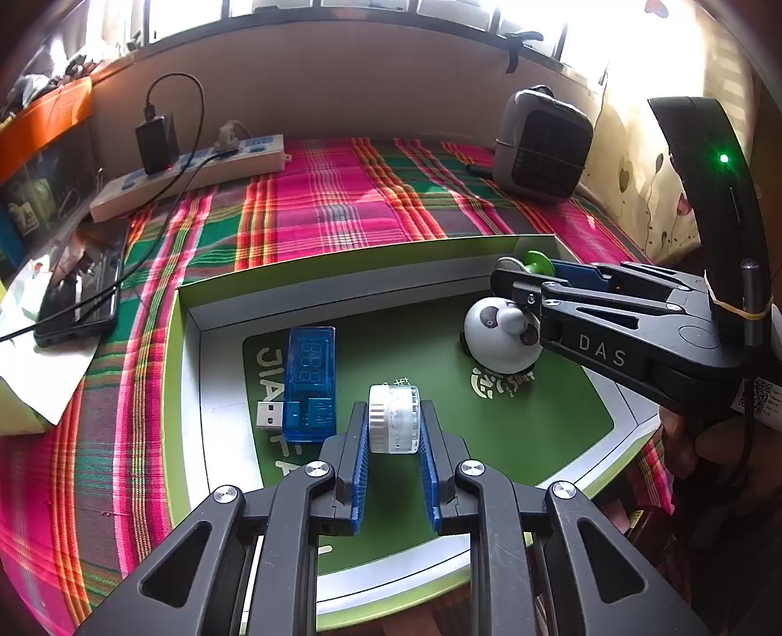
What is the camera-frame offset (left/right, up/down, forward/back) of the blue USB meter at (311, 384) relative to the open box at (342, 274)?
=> Left: 0.8 centimetres, down: 5.1 centimetres and back: 3.4 centimetres
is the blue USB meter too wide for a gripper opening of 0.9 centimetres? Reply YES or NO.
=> YES
